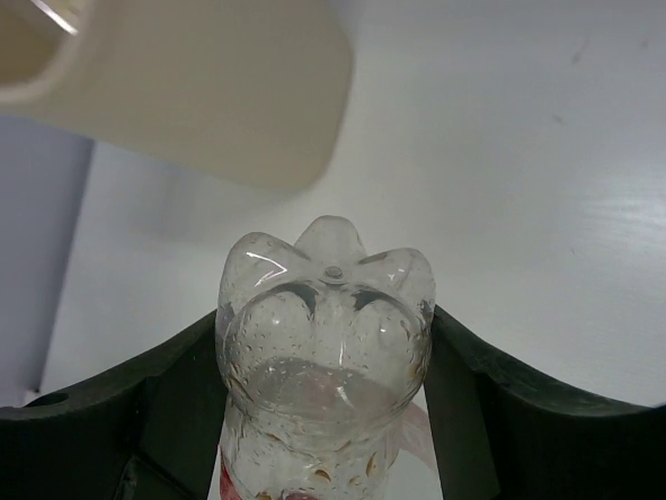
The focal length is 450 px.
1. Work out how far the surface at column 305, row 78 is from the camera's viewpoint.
38.6cm
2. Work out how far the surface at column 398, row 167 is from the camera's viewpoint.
41.7cm
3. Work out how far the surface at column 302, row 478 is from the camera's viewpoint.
12.5cm
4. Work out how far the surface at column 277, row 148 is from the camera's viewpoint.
38.3cm
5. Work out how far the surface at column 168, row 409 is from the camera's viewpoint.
9.0cm
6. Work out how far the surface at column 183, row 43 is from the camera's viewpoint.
27.5cm
